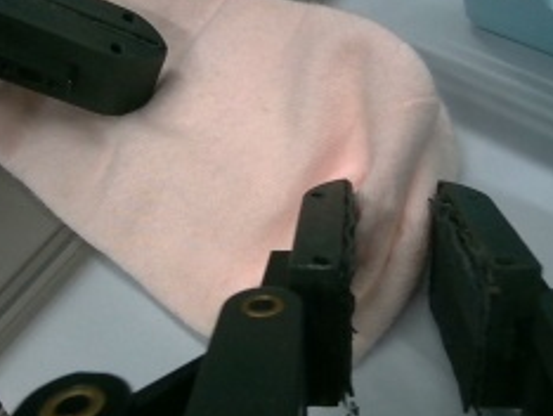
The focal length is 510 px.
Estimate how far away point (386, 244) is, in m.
0.094
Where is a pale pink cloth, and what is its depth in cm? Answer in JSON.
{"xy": [296, 105], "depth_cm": 11.5}
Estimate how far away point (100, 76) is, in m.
0.125
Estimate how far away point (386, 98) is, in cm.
9.8
